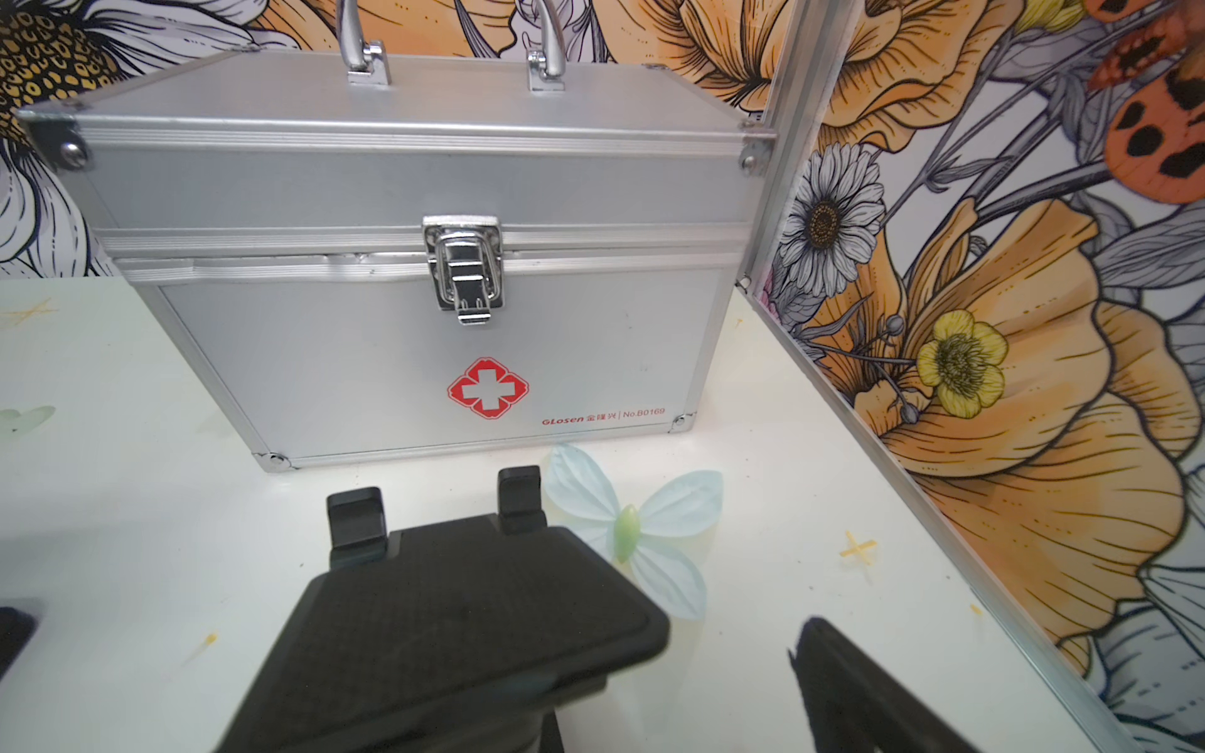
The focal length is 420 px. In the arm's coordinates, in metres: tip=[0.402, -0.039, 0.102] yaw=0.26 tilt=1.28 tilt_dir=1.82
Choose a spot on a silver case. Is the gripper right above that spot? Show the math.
Silver case: at (257, 181)
Going straight down, the gripper lands at: (581, 732)
Gap right in the image ≈ -0.120 m
Gap up in the image ≈ 0.118 m
Image right, in the arm's axes = (cos(yaw), sin(yaw)) = (cos(0.26), sin(0.26)) = (0.966, 0.257)
Image up, in the arm's axes = (-sin(yaw), cos(yaw)) = (-0.257, 0.966)
Move = gap right × image right + gap up × image up = -0.120 × (0.966, 0.257) + 0.118 × (-0.257, 0.966) = (-0.146, 0.083) m
Goal = tip + move = (0.402, -0.039) + (-0.146, 0.083) = (0.256, 0.044) m
Length of the move = √((-0.146)² + 0.083²) = 0.168 m
Lined up (within 0.02 m)? 0.168 ≥ 0.02, so no
